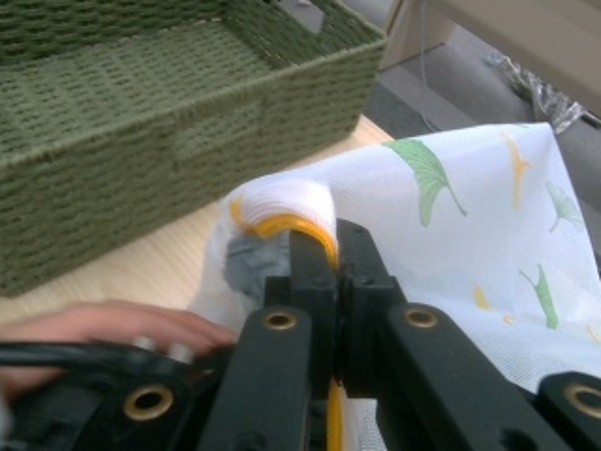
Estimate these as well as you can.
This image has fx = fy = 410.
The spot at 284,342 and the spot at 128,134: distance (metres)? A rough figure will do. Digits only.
0.23
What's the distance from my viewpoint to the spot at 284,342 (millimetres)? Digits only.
64
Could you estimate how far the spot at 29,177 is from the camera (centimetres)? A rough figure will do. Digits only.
23
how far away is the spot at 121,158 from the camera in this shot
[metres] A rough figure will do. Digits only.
0.27
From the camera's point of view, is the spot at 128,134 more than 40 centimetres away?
nope
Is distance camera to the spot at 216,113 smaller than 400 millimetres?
yep
